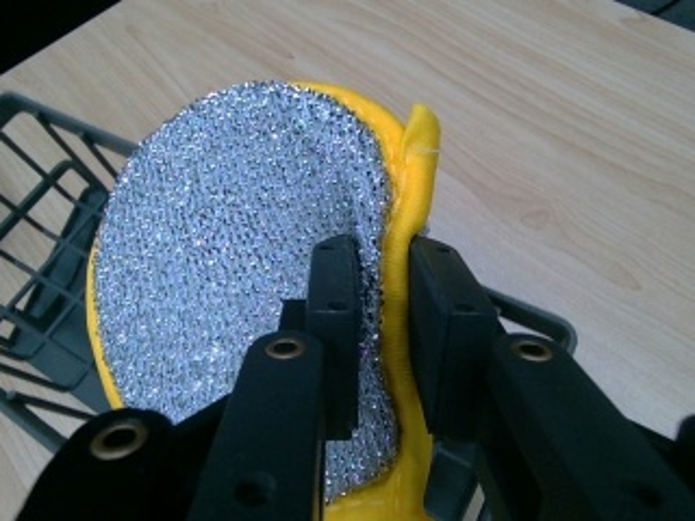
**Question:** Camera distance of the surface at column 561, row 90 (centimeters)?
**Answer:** 28.9 centimeters

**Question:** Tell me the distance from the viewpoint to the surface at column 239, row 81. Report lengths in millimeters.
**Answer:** 329 millimeters

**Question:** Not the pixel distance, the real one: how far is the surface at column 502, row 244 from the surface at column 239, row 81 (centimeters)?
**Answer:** 21.2 centimeters

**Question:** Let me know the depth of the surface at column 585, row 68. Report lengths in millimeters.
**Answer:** 295 millimeters

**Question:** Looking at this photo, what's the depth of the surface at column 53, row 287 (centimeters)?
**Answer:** 21.4 centimeters

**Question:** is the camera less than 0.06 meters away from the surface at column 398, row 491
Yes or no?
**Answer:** no

